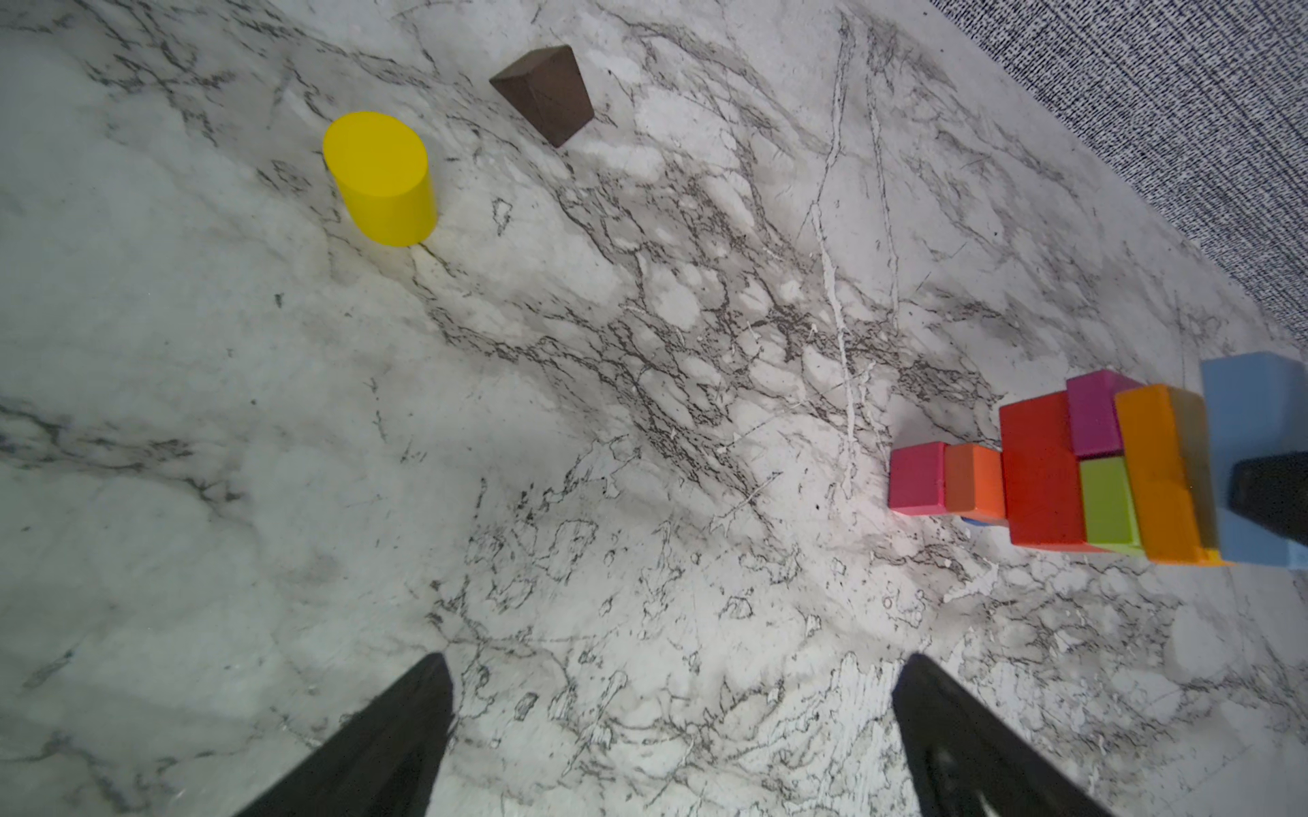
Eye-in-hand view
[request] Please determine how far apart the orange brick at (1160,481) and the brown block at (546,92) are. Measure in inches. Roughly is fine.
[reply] Close to 11 inches.
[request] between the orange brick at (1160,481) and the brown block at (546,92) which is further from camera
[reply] The brown block, I'd say.
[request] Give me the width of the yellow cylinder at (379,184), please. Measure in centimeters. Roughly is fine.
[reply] Approximately 3 centimeters.
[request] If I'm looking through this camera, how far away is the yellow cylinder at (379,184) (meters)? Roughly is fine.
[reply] 0.15 meters or so.
